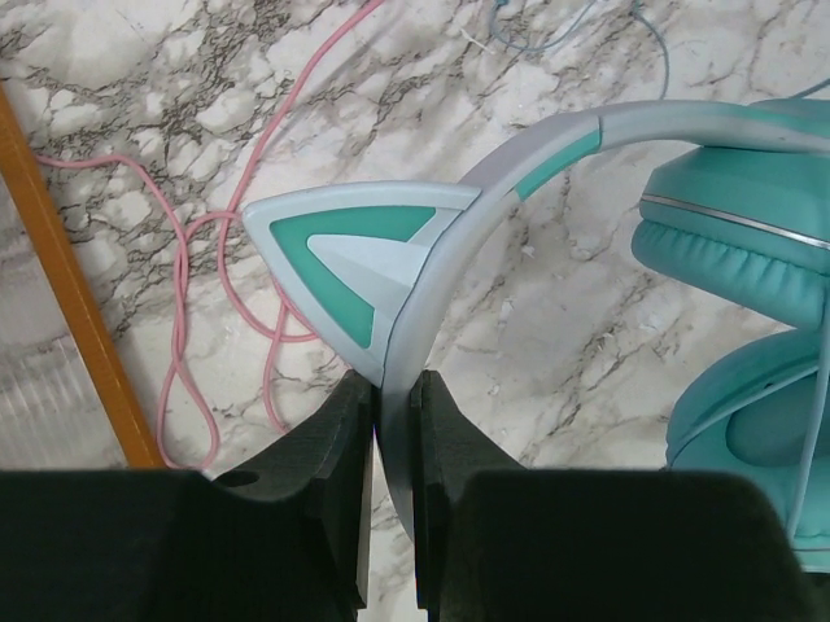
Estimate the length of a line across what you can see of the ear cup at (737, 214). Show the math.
True size ≈ 3.7 cm
Edges: (723, 297), (748, 150)
Size in pixels = √((748 − 723)² + (297 − 150)²) = 149 px
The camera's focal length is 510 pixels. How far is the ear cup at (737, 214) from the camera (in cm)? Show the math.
Distance = focal length × true size ÷ size in pixels = 510 × 3.7 ÷ 149 = 12.7 cm
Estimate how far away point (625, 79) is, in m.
0.317
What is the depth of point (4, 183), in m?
0.334
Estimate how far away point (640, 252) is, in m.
0.153
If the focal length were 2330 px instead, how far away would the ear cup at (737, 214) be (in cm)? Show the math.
Distance = focal length × true size ÷ size in pixels = 2330 × 3.7 ÷ 149 = 57.9 cm
